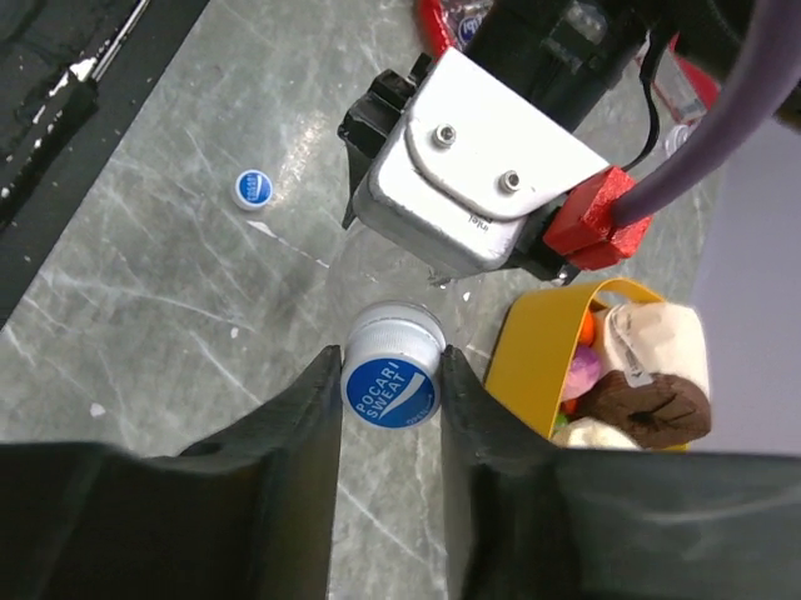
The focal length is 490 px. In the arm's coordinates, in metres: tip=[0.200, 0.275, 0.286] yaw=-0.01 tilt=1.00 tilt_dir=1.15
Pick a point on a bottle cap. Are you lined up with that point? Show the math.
Bottle cap: pixel (391, 368)
Spot straight below the gripper: (392, 358)
Gap right in the image ≈ -0.011 m
Gap up in the image ≈ 0.000 m
Image right, in the arm's axes = (cos(yaw), sin(yaw)) = (cos(-0.01), sin(-0.01)) = (1.000, -0.010)
Image up, in the arm's axes = (-sin(yaw), cos(yaw)) = (0.010, 1.000)
Move = gap right × image right + gap up × image up = -0.011 × (1.000, -0.010) + 0.000 × (0.010, 1.000) = (-0.011, 0.000) m
New position = tip + move = (0.200, 0.275) + (-0.011, 0.000) = (0.189, 0.275) m
Length of the move = √((-0.011)² + 0.000²) = 0.011 m
Lined up (within 0.02 m)? 0.011 < 0.02, so yes
